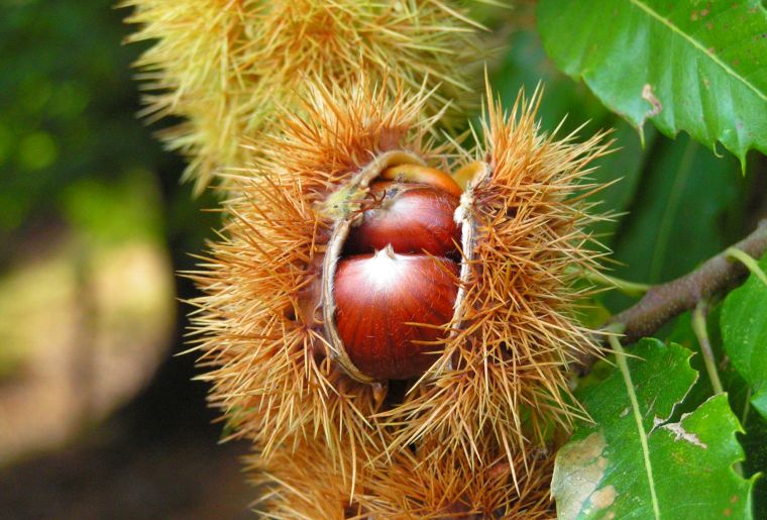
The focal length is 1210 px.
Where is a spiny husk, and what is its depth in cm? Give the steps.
Location: (481, 332)
Opposite edges: (203, 338), (590, 247)
Size in the image = sqrt((590 - 203)**2 + (338 - 247)**2) = 398 px
True size ~ 8.0 cm
Depth = focal length * true size / size in the image = 1210 * 8.0 / 398 = 24.3 cm
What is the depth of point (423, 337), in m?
0.237
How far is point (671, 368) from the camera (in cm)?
24.7
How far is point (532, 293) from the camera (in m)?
0.234
